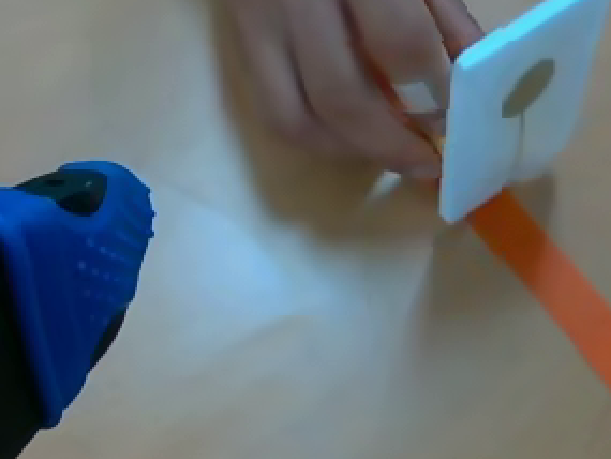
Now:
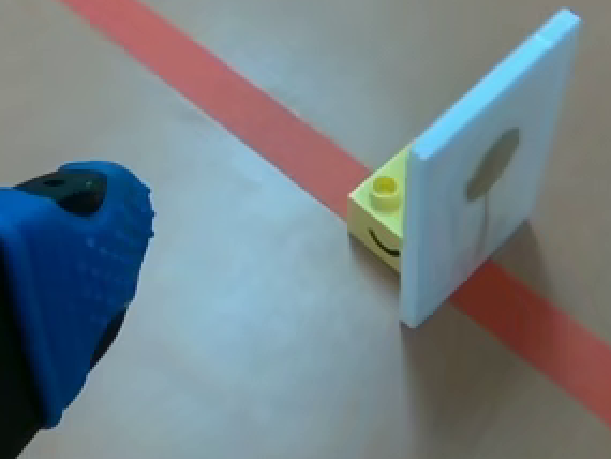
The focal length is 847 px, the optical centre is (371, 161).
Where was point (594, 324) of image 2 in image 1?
[586, 269]
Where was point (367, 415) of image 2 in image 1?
[382, 291]
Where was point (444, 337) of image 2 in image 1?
[459, 248]
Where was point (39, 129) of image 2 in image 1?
[166, 8]
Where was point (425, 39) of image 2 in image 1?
[502, 7]
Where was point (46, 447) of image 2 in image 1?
hidden
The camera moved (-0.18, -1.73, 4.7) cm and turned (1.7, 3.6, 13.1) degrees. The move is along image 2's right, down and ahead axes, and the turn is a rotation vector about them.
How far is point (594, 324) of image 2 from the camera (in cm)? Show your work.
In image 1: (586, 269)
Lens distortion: small
Corrected for the turn = (586, 269) rotated by (-1.7, -3.6, -13.1) degrees = (553, 248)
Parallax in y = 248 - 324 = -76 px
Pixels from centre = 248 - 161 = 87 px
Depth = (focal length · move down - pixels from centre · move ahead) / parallax = (847 · (-1.73) - 87 · 4.7) / (-76) = (-1465.31 - 408.9) / (-76) = -1874.21 / (-76) = 24.7 cm
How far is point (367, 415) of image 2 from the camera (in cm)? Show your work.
In image 1: (382, 291)
Lens distortion: small
Corrected for the turn = (382, 291) rotated by (-1.7, -3.6, -13.1) degrees = (361, 317)
Parallax in y = 317 - 415 = -98 px
Pixels from centre = 317 - 161 = 156 px
Depth = (focal length · move down - pixels from centre · move ahead) / parallax = (847 · (-1.73) - 156 · 4.7) / (-98) = (-1465.31 - 733.2) / (-98) = -2198.51 / (-98) = 22.4 cm
